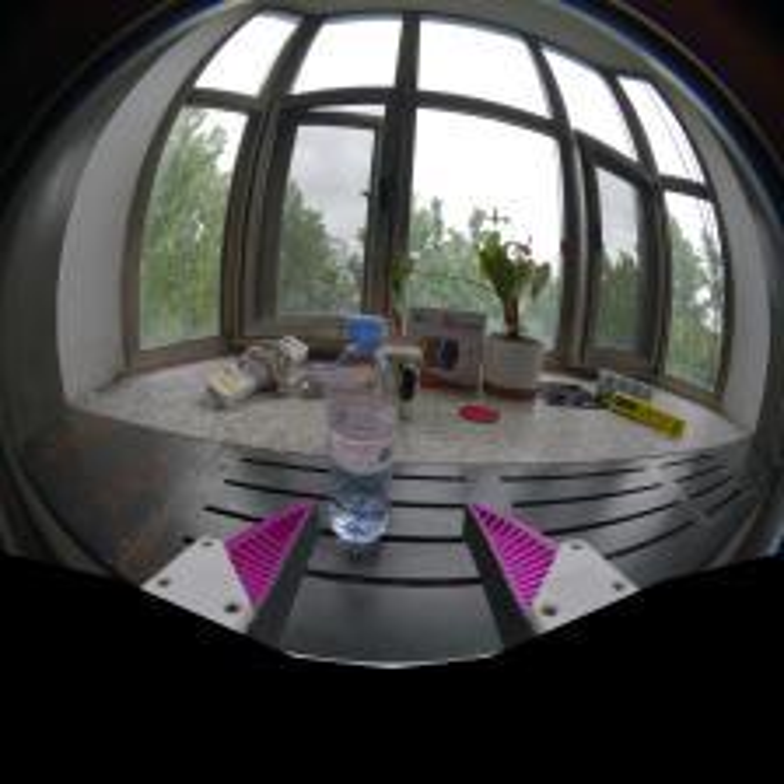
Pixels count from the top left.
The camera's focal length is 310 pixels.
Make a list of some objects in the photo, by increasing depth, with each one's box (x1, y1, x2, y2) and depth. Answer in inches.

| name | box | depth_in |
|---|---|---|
| white power strip | [528, 539, 637, 634] | 2.7 |
| white power strip | [144, 536, 252, 634] | 2.7 |
| clear plastic water bottle | [326, 315, 396, 542] | 9.2 |
| red round disc | [458, 406, 500, 424] | 25.1 |
| potted plant | [385, 231, 550, 399] | 26.3 |
| white power strip | [206, 336, 308, 406] | 26.4 |
| white cardboard box | [406, 304, 486, 388] | 30.9 |

